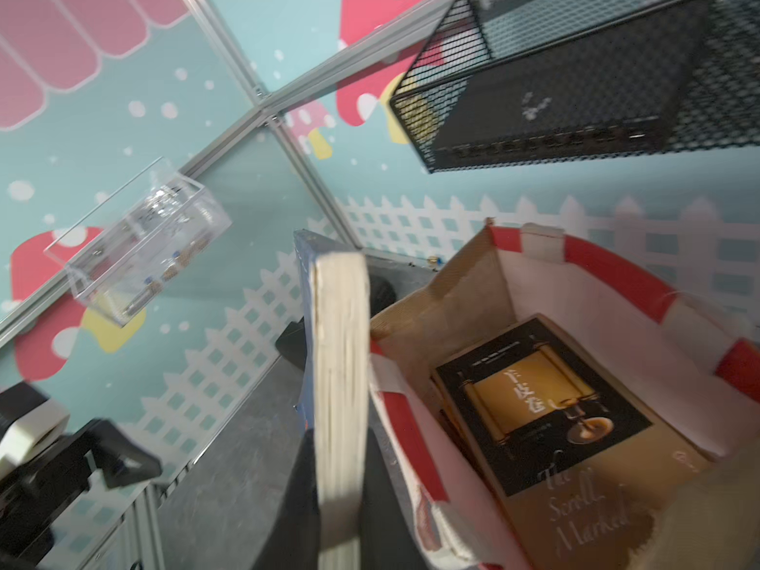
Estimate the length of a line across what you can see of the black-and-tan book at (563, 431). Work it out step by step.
Real span ≈ 15.3 cm
Edge pixels: (501, 502), (612, 376)
Span in the image = √((612 - 501)² + (502 - 376)²) = 168 px
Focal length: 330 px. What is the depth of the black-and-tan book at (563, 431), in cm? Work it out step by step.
Distance = focal length · real span / span in the image = 330 · 15.3 / 168 = 30.1 cm
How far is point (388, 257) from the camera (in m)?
0.866
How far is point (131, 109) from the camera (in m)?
0.613
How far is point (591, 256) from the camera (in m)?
0.278
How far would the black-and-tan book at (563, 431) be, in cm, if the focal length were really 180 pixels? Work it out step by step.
Distance = focal length · real span / span in the image = 180 · 15.3 / 168 = 16.4 cm
